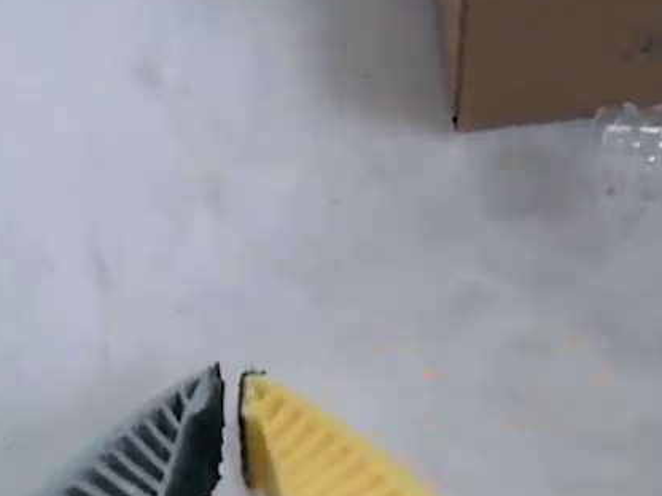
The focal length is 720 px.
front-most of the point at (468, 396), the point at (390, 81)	The point at (468, 396)
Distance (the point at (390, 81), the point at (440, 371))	3 in
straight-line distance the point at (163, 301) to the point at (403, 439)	3 in
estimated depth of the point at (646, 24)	6 in
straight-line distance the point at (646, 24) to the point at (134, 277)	5 in
